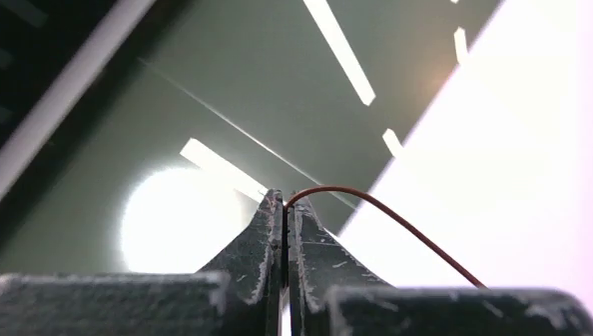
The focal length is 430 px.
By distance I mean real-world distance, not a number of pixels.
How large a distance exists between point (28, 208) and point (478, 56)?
1.301 metres

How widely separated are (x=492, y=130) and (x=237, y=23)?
0.806 metres

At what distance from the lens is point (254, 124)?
111.1 cm

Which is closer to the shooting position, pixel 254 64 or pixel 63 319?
pixel 63 319

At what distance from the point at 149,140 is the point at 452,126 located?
844 mm

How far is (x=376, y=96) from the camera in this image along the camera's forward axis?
1.010 metres

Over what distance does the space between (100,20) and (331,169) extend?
36.17 inches

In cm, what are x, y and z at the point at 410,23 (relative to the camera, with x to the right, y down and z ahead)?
(27.5, -34.9, 102.8)

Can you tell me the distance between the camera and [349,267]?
82 mm

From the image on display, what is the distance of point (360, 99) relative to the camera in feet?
3.356

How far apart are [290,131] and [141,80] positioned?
535 mm

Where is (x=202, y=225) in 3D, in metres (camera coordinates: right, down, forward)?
(-0.241, 0.144, 1.101)

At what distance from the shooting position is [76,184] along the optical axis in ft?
4.137

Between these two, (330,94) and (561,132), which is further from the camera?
(330,94)

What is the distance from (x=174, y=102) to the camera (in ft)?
4.010

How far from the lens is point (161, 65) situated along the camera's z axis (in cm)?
127.9

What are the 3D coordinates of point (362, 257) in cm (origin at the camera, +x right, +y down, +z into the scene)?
(10.5, 14.2, 70.1)

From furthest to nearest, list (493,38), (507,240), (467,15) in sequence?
(467,15) > (493,38) > (507,240)

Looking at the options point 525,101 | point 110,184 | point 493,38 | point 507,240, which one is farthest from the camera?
point 110,184

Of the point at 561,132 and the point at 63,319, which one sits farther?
the point at 561,132

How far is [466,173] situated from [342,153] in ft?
1.199

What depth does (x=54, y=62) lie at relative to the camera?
1313 millimetres

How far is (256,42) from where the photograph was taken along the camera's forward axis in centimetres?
118.4
